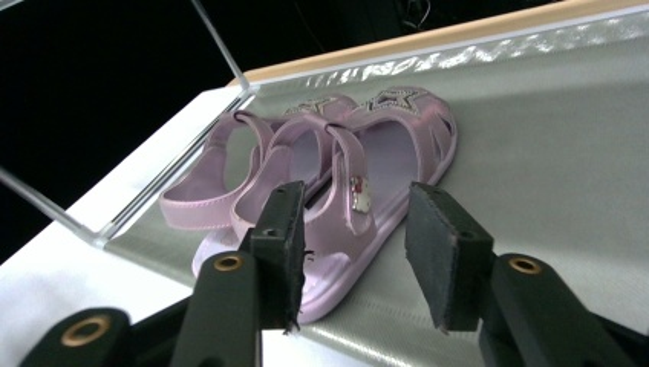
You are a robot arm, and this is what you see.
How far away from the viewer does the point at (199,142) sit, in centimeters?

40.2cm

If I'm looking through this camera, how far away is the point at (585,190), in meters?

0.155m

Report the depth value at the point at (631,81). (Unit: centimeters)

18.7cm

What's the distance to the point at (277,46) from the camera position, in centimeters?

149.0cm

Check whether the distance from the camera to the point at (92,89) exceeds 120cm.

no

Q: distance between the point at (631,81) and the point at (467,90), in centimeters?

9.0cm

